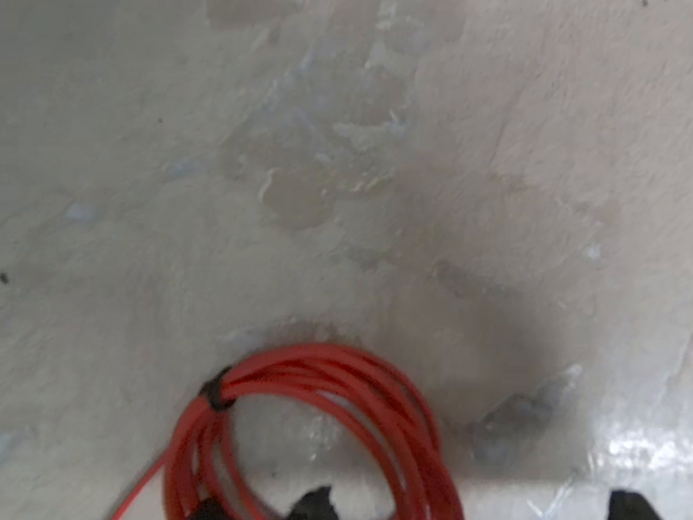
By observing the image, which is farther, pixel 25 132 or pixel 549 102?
pixel 25 132

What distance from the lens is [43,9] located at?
115 millimetres

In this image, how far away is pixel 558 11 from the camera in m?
0.091

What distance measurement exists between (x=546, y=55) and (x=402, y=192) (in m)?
0.037

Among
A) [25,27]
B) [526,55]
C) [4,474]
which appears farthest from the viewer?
[4,474]

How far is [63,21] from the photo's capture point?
0.114m

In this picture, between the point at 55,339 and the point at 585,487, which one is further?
the point at 55,339

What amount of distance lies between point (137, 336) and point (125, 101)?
1.73 inches

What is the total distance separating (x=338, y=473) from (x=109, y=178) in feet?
0.235

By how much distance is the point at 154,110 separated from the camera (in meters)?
0.113

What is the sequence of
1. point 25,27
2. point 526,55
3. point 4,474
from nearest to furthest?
point 526,55 → point 25,27 → point 4,474

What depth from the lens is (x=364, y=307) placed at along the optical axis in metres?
0.111

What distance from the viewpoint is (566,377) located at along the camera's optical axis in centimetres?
10.4

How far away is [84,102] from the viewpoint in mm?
116

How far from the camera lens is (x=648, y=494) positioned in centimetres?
10.4

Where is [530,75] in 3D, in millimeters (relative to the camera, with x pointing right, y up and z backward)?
(35, 33, -95)

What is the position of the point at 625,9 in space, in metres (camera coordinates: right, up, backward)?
(0.052, 0.044, -0.088)

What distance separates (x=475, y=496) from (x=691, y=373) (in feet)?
0.168

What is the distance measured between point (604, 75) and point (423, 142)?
0.037 m

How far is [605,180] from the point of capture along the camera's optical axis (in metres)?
0.095

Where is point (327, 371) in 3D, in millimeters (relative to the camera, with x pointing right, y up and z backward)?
(-2, -20, -111)

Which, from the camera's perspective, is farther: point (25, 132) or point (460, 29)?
point (25, 132)

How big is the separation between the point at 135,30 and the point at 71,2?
1.3cm
